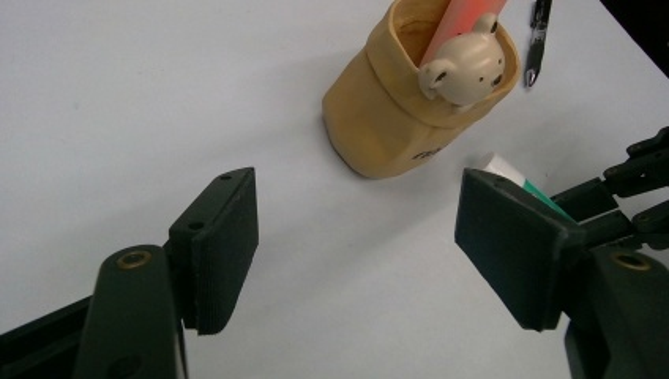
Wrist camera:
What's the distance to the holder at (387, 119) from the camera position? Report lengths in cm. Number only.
16.7
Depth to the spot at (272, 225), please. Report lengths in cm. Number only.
18.0
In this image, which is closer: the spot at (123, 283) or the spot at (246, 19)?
spot at (123, 283)
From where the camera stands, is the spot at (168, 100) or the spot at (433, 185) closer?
spot at (168, 100)
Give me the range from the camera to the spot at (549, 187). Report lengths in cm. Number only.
26.1
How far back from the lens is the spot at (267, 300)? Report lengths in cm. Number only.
16.5
